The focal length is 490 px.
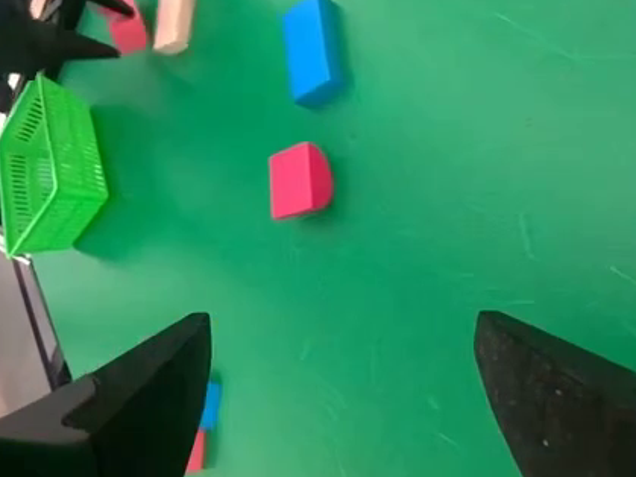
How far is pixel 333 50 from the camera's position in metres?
0.281

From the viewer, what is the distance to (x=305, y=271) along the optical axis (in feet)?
0.937

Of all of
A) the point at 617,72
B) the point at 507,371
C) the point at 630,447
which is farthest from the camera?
the point at 617,72

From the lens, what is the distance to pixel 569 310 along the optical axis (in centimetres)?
19.5

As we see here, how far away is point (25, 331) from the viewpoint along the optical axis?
8.959 ft

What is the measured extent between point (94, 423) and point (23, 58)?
14.81 inches

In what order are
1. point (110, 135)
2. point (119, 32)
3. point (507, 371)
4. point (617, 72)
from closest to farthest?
point (507, 371)
point (617, 72)
point (119, 32)
point (110, 135)

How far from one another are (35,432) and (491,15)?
24.3 centimetres

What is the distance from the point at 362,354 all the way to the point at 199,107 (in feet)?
0.748

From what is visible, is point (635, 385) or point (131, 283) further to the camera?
point (131, 283)

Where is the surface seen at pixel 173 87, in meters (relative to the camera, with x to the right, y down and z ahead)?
(-0.118, -0.123, 0.397)

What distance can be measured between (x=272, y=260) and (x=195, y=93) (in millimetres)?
160

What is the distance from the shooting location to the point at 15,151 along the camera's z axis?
1.609ft

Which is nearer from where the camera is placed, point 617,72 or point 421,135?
point 617,72

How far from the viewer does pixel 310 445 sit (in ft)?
0.885

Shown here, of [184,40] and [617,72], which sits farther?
[184,40]

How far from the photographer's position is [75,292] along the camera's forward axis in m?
0.467

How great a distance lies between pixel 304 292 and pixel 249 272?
1.95 inches

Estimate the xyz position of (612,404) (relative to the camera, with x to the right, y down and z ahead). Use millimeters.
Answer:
(39, 22, 67)

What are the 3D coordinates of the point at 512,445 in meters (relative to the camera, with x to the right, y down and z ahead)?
(0.036, 0.039, 0.092)

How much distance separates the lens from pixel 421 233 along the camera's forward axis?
0.241 meters

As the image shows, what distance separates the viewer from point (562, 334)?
196 mm

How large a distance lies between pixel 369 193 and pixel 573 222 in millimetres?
100
